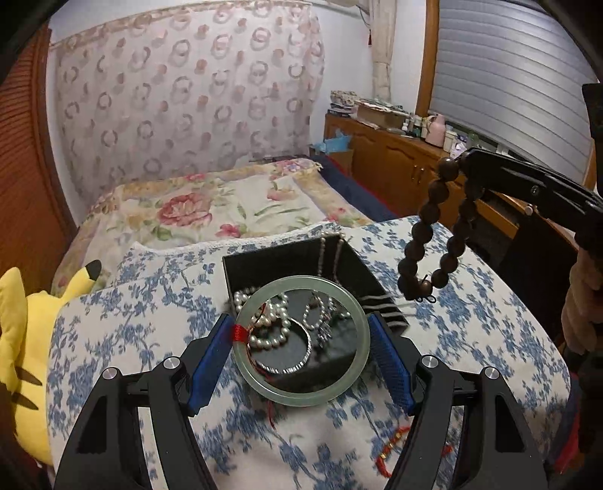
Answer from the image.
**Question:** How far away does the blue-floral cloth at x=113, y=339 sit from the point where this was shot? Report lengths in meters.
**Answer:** 0.183 meters

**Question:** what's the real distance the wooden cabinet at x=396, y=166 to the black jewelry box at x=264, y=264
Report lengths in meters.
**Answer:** 1.524 meters

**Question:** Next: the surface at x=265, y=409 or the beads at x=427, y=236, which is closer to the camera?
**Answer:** The beads at x=427, y=236

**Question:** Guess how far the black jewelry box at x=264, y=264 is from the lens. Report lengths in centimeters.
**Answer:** 23.4 centimeters

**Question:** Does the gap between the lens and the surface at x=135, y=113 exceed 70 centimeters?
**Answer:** Yes

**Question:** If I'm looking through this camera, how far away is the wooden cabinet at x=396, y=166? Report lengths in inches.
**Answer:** 56.3 inches

